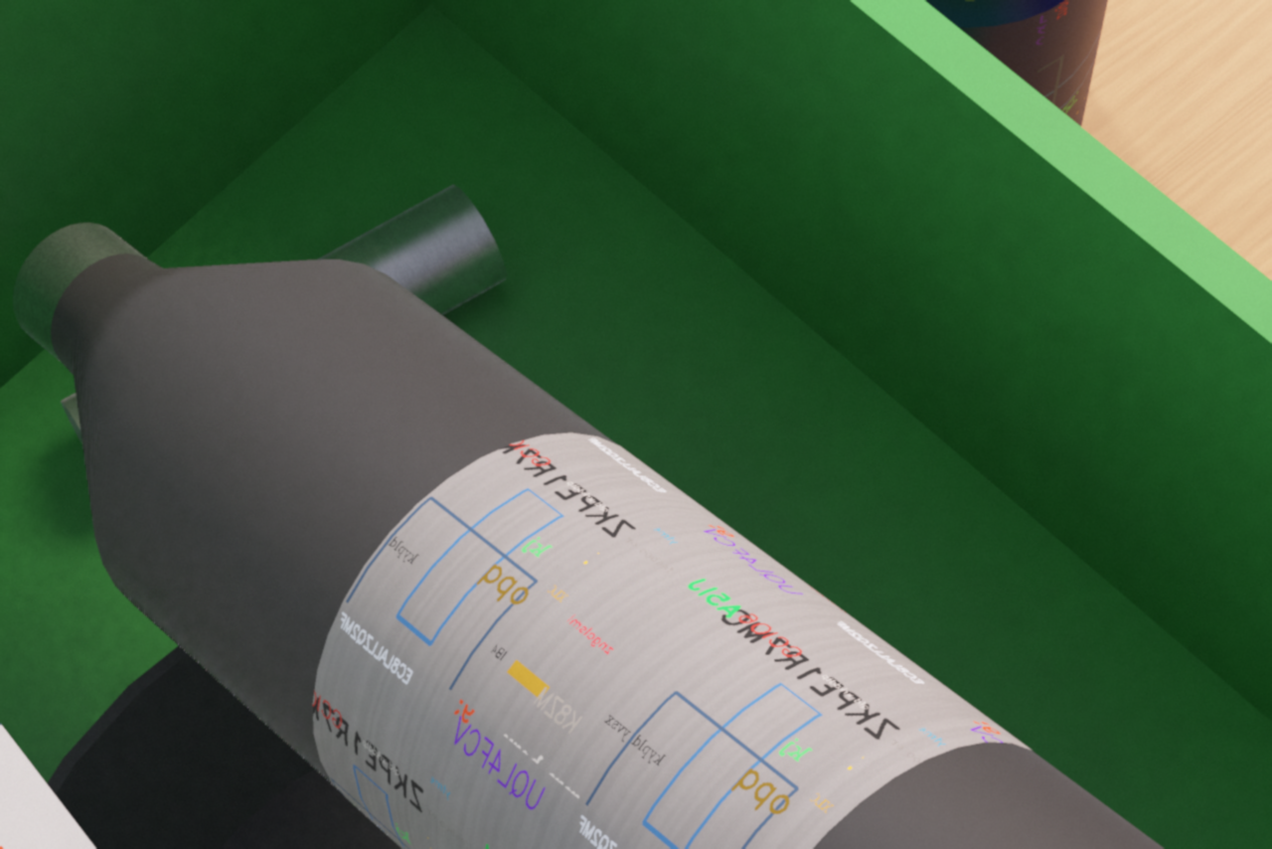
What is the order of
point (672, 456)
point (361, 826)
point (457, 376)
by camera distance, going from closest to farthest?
1. point (457, 376)
2. point (361, 826)
3. point (672, 456)

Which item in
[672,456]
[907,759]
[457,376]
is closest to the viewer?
[907,759]

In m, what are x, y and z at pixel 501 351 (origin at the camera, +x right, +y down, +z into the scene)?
(-0.033, -0.018, 0.861)

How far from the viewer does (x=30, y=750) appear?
822 mm

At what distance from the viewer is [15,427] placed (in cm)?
85.5

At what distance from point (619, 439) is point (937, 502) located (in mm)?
79

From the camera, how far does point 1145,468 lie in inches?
30.19

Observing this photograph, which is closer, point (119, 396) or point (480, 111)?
point (119, 396)

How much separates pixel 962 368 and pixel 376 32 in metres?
0.186

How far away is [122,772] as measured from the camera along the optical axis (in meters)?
0.758

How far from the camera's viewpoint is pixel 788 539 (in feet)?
2.755

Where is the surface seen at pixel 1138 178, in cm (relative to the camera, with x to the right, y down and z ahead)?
(10.0, -4.9, 69.0)

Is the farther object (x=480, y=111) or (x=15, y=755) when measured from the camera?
(x=480, y=111)

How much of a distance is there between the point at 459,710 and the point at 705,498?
222 millimetres

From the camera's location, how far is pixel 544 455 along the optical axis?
2.168 feet

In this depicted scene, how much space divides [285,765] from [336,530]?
142mm

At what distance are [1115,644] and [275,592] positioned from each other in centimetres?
24.6

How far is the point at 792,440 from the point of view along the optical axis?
0.850 metres

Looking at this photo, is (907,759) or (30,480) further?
(30,480)

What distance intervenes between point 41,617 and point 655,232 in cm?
18.0

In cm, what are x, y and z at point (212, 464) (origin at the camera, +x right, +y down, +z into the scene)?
(-8.3, 0.8, 68.1)

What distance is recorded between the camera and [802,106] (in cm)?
76.5

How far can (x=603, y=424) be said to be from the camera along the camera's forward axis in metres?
0.853
